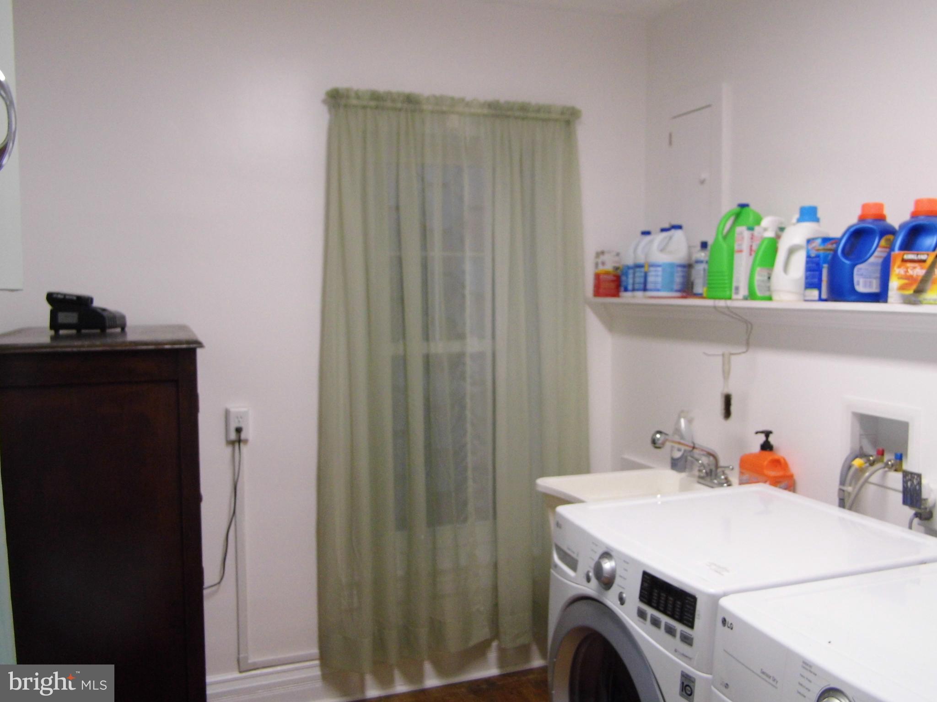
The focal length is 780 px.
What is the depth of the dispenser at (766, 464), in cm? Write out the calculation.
Edge pixels: (767, 429), (767, 484)
Actual size ~ 17.0 cm
Size in pixels = 484 - 429 = 55 px
Depth = focal length * actual size / size in pixels = 780 * 17.0 / 55 = 241.1 cm
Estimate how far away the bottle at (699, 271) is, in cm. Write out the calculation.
Edge pixels: (701, 240), (697, 296)
Actual size ~ 19.3 cm
Size in pixels = sqrt((701 - 697)**2 + (296 - 240)**2) = 56 px
Depth = focal length * actual size / size in pixels = 780 * 19.3 / 56 = 268.8 cm
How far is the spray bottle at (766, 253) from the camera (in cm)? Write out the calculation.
Edge pixels: (769, 216), (759, 300)
Actual size ~ 26.9 cm
Size in pixels = sqrt((769 - 759)**2 + (300 - 216)**2) = 85 px
Depth = focal length * actual size / size in pixels = 780 * 26.9 / 85 = 246.8 cm
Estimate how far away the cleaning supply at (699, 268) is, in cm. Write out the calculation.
Edge pixels: (701, 240), (697, 296)
Actual size ~ 19.4 cm
Size in pixels = sqrt((701 - 697)**2 + (296 - 240)**2) = 56 px
Depth = focal length * actual size / size in pixels = 780 * 19.4 / 56 = 270.2 cm
